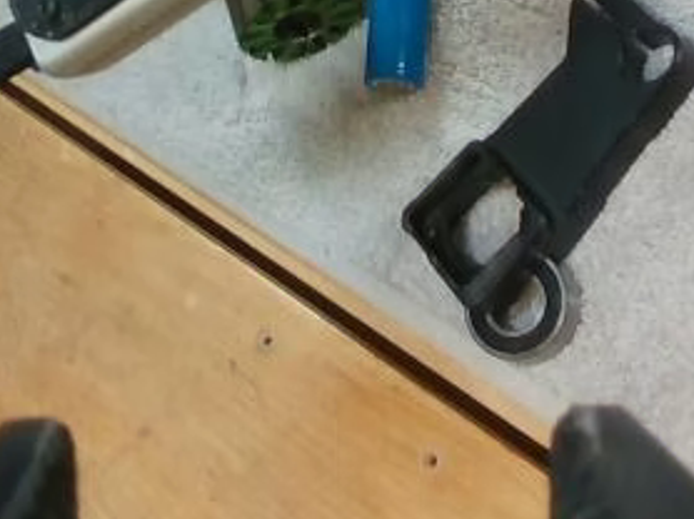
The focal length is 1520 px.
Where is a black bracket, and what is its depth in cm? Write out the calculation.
Location: (625, 76)
Opposite edges: (462, 297), (674, 32)
Apparent span = √((674 - 462)² + (297 - 32)²) = 339 px
Actual span ≈ 9.2 cm
Distance from the camera = focal length × actual span / apparent span = 1520 × 9.2 / 339 = 41.3 cm
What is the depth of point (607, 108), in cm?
41.1
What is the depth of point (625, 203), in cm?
41.4
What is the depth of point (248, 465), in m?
0.47
